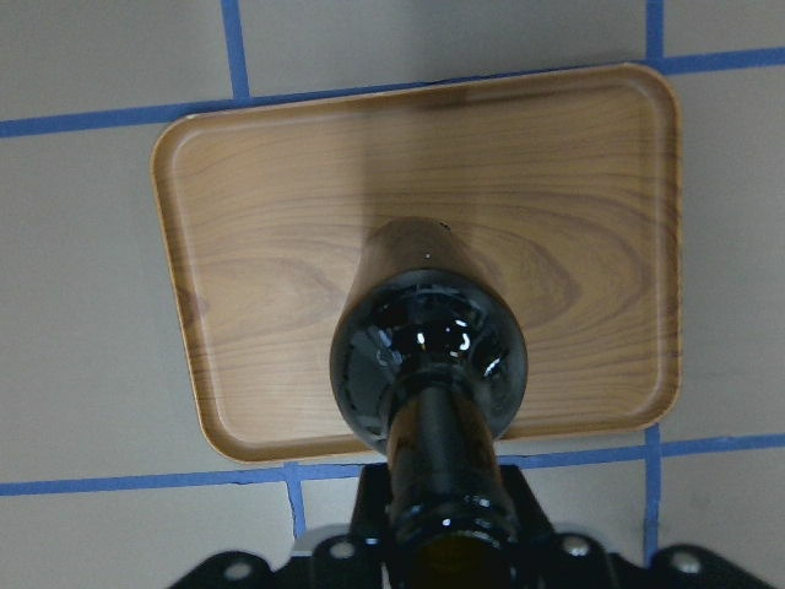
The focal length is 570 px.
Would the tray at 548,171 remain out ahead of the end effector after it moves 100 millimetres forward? yes
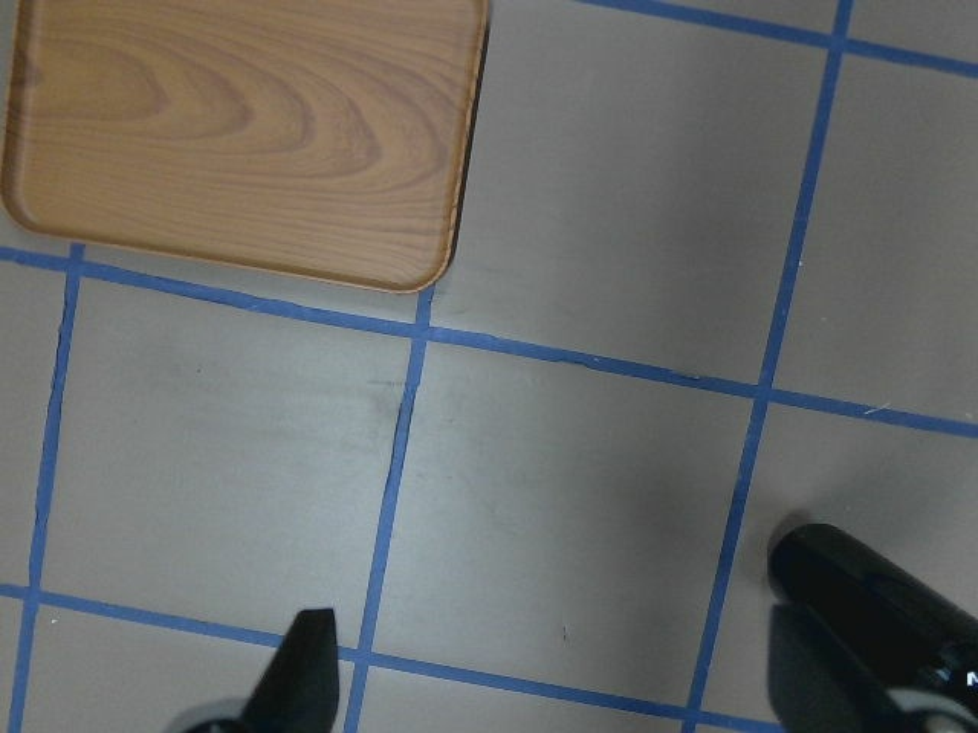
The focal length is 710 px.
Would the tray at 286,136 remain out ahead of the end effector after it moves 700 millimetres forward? no
